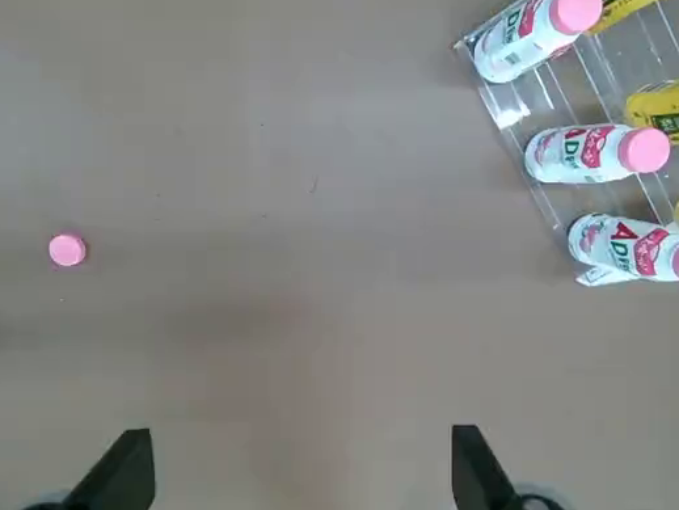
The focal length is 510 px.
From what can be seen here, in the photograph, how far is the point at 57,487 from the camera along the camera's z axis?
0.68 m

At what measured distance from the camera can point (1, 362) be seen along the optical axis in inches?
25.38

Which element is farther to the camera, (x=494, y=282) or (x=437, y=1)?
(x=494, y=282)

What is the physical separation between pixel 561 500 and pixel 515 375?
20.6 cm

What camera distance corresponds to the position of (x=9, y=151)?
601mm

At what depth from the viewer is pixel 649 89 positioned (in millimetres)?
517

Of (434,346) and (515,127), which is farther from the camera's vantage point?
(434,346)

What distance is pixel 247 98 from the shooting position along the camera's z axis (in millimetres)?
607

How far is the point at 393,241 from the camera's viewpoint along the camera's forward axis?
0.65 meters

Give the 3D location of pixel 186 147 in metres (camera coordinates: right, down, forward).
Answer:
(-0.185, -0.131, 0.613)

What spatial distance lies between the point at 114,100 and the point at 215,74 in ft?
0.41

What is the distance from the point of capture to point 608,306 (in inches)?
26.72

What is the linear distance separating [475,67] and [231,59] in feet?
0.96

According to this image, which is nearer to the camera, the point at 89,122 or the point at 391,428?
the point at 89,122

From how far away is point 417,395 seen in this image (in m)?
0.69

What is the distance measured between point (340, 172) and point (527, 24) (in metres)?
0.26

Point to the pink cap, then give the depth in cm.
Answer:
(66, 249), 61.4 cm

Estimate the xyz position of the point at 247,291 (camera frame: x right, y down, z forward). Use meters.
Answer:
(-0.118, 0.047, 0.647)
